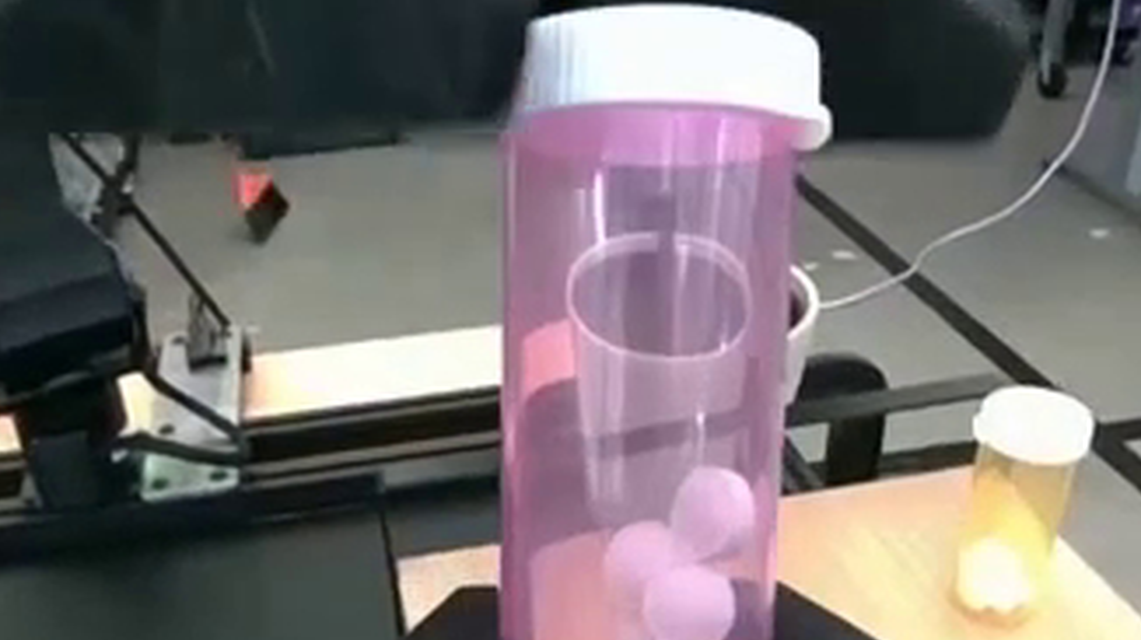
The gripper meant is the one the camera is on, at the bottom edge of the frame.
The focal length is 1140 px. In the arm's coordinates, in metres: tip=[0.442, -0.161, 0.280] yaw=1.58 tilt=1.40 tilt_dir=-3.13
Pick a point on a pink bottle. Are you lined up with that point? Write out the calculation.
Pink bottle: at (673, 113)
Spot straight below the gripper: (611, 625)
Error right in the image ≈ 0.005 m
Error up in the image ≈ 0.000 m
Image right, in the arm's axes = (cos(yaw), sin(yaw)) = (cos(1.58), sin(1.58)) = (-0.009, 1.000)
Image up, in the arm's axes = (-sin(yaw), cos(yaw)) = (-1.000, -0.009)
Move = error right × image right + error up × image up = 0.005 × (-0.009, 1.000) + 0.000 × (-1.000, -0.009) = (0.000, 0.005) m
Target = tip + move = (0.442, -0.161) + (0.000, 0.005) = (0.442, -0.156) m
Length of the move = √(0.000² + 0.005²) = 0.005 m
Lined up (within 0.02 m)? 0.005 < 0.02, so yes
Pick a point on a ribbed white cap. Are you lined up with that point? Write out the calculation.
Ribbed white cap: at (719, 57)
Spot straight below the gripper: (611, 625)
Error right in the image ≈ 0.008 m
Error up in the image ≈ 0.002 m
Image right, in the arm's axes = (cos(yaw), sin(yaw)) = (cos(1.58), sin(1.58)) = (-0.009, 1.000)
Image up, in the arm's axes = (-sin(yaw), cos(yaw)) = (-1.000, -0.009)
Move = error right × image right + error up × image up = 0.008 × (-0.009, 1.000) + 0.002 × (-1.000, -0.009) = (-0.002, 0.008) m
Target = tip + move = (0.442, -0.161) + (-0.002, 0.008) = (0.440, -0.153) m
Length of the move = √((-0.002)² + 0.008²) = 0.008 m
Lined up (within 0.02 m)? 0.008 < 0.02, so yes
